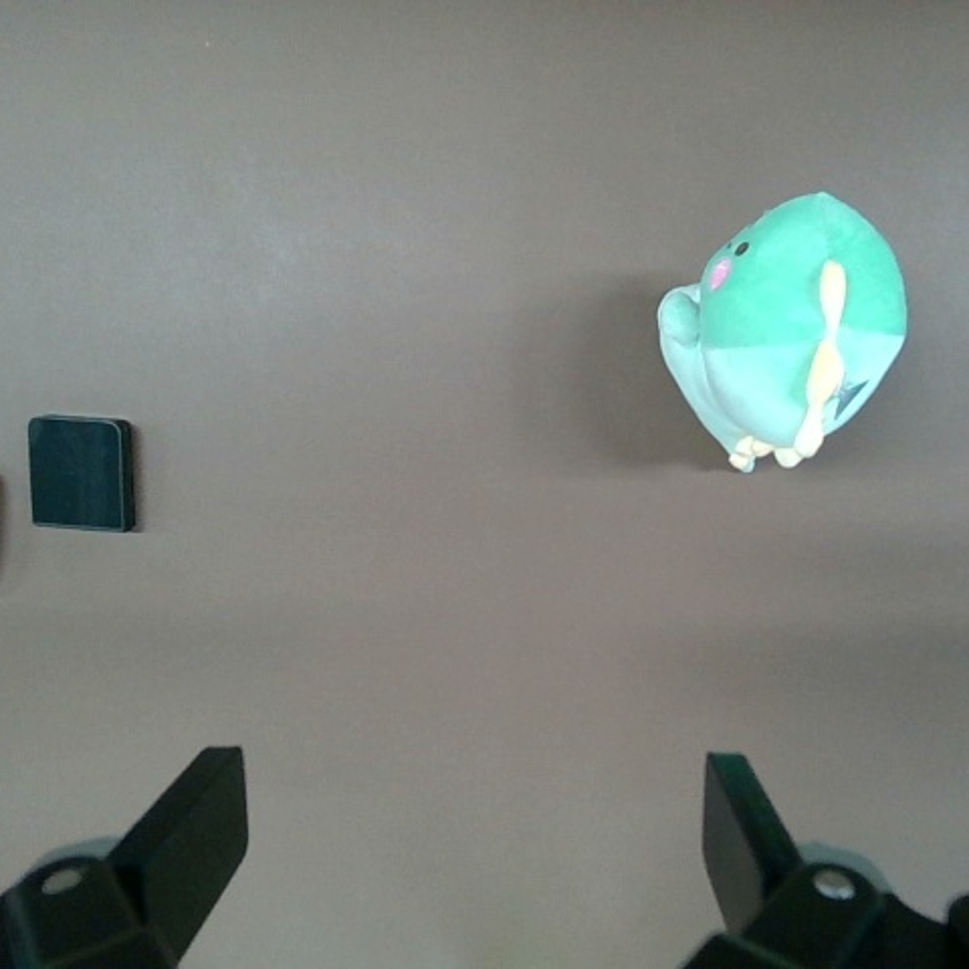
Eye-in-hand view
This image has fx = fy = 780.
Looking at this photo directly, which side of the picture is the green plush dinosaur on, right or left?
right

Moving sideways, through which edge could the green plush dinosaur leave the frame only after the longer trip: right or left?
left

